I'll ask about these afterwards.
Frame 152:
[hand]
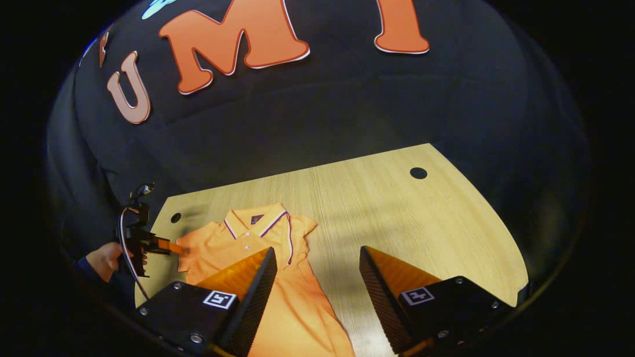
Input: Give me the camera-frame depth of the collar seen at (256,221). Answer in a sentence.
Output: The image puts the collar seen at (256,221) at a depth of 0.466 m.
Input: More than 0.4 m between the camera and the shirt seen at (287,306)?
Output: no
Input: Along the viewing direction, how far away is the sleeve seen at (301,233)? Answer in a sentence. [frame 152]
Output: Along the camera's viewing axis, the sleeve seen at (301,233) is 0.405 m out.
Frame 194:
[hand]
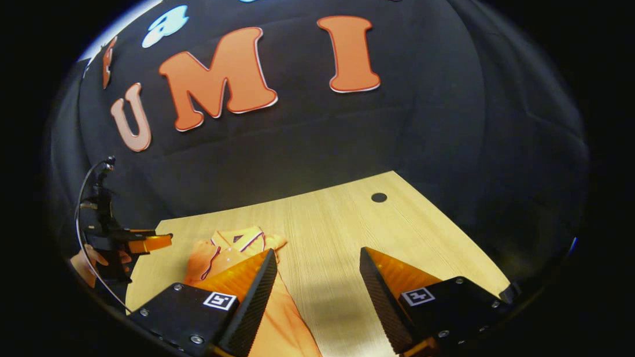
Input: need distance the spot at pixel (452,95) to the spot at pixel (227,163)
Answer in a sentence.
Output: The spot at pixel (452,95) and the spot at pixel (227,163) sit about 0.890 m from each other.
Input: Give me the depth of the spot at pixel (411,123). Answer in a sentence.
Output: By my estimate, the spot at pixel (411,123) is 0.588 m from the camera.
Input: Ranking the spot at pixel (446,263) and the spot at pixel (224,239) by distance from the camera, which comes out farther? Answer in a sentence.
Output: Of the spot at pixel (446,263) and the spot at pixel (224,239), the one farther from the camera is the spot at pixel (224,239).
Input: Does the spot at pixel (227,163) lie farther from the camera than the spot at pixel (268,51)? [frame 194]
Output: yes
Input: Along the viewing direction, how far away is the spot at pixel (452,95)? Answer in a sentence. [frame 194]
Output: The range from the camera to the spot at pixel (452,95) is 0.510 m.
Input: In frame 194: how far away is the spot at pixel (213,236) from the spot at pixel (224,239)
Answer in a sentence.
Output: The straight-line distance between the spot at pixel (224,239) and the spot at pixel (213,236) is 0.050 m.
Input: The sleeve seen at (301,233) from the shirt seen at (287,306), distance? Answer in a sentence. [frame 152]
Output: The shirt seen at (287,306) lies at a distance from the sleeve seen at (301,233) of about 0.194 m.
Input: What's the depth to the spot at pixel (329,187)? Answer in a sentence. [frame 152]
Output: The image puts the spot at pixel (329,187) at a depth of 0.532 m.
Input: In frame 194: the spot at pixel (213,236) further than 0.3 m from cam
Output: yes
